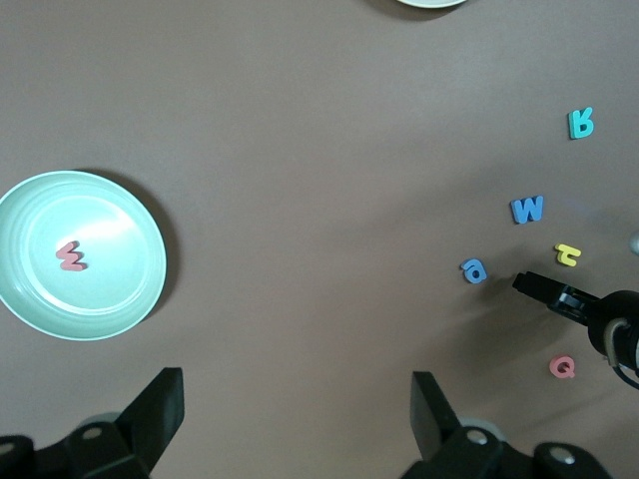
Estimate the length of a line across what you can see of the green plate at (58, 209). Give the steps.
Real size ≈ 19.7 cm
Opposite edges: (82, 173), (82, 339)
Size in pixels = 339 - 173 = 166 px
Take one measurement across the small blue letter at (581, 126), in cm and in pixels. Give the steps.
Real size ≈ 3.3 cm
Opposite edges: (580, 110), (582, 137)
Size in pixels = sqrt((582 - 580)^2 + (137 - 110)^2) = 27 px
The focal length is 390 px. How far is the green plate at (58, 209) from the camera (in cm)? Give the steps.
Distance = focal length * real size / size in pixels = 390 * 19.7 / 166 = 46.3 cm
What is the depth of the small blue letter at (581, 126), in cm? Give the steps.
Distance = focal length * real size / size in pixels = 390 * 3.3 / 27 = 47.7 cm
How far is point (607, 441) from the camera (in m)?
0.579
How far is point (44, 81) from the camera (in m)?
0.425
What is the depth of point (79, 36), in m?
0.420
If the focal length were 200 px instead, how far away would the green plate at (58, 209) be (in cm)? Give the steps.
Distance = focal length * real size / size in pixels = 200 * 19.7 / 166 = 23.7 cm
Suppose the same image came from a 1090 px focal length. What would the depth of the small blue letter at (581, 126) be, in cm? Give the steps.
Distance = focal length * real size / size in pixels = 1090 * 3.3 / 27 = 133.2 cm
